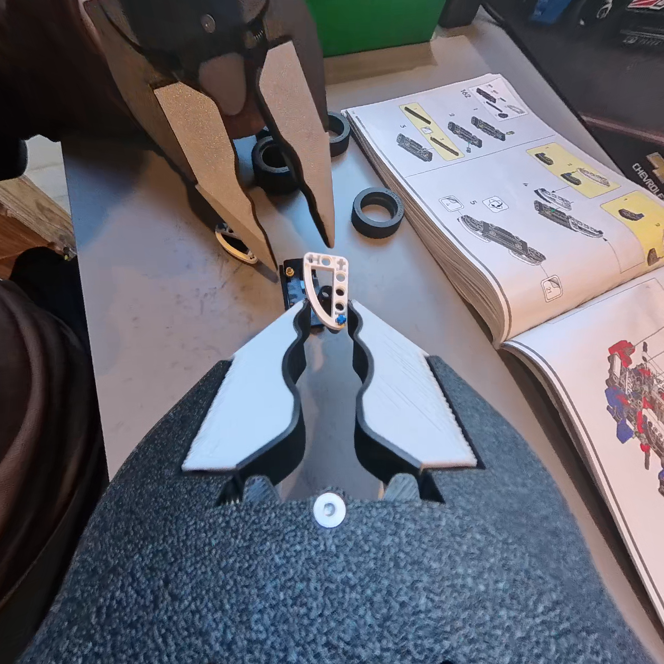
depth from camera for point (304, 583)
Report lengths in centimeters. 4.3
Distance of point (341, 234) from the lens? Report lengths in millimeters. 234
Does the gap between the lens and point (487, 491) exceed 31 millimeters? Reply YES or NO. YES.
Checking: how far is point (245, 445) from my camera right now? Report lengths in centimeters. 6.7
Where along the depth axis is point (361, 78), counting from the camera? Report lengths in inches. 11.8
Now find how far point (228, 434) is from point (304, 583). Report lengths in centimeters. 3.7
